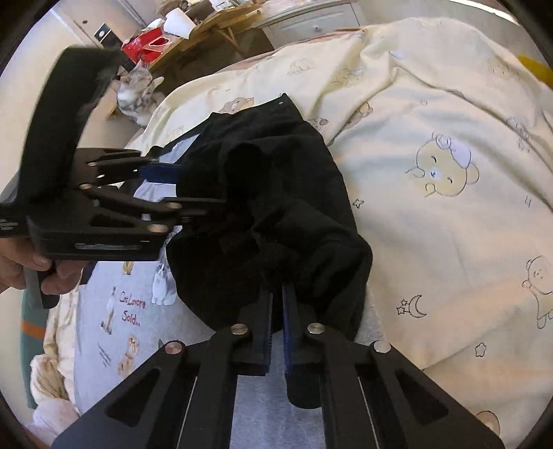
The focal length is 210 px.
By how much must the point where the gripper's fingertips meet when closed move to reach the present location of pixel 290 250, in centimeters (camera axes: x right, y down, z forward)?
(0.8, -2.4, 0.4)

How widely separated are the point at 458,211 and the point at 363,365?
5.40 inches

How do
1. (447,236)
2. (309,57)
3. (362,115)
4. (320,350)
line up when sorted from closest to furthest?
(320,350), (447,236), (362,115), (309,57)

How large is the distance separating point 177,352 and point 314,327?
0.054m

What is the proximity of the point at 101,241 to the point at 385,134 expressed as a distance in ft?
0.783

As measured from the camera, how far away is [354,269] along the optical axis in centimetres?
12.1

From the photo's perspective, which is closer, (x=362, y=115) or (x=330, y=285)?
(x=330, y=285)

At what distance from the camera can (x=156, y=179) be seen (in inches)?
7.96

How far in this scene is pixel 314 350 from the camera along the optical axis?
69mm

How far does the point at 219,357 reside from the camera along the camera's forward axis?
0.200 ft

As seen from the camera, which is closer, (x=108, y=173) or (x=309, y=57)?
(x=108, y=173)

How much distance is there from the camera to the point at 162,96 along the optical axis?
65.1 centimetres

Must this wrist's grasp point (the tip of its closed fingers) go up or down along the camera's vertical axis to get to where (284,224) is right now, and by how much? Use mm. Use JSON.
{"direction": "up", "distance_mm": 41}

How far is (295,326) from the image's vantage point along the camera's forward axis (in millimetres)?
81

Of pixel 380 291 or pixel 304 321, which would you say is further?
pixel 380 291

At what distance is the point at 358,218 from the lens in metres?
0.162

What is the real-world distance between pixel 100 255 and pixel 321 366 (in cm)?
13.4

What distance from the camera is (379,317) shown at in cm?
12.4

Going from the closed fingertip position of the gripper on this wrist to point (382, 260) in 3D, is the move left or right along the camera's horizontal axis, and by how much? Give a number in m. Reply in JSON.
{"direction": "right", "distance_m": 0.076}

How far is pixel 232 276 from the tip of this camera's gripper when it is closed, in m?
0.043

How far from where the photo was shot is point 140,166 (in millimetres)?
184

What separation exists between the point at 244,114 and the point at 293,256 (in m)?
0.214

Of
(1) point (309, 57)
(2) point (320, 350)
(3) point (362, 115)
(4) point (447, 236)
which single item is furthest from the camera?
(1) point (309, 57)

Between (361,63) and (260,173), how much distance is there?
0.239 m

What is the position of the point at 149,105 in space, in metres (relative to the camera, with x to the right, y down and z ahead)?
(-0.495, -0.489, 0.619)

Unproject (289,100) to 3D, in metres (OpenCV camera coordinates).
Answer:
(0.018, -0.164, 0.233)

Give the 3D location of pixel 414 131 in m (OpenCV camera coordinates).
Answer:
(0.128, -0.092, 0.149)
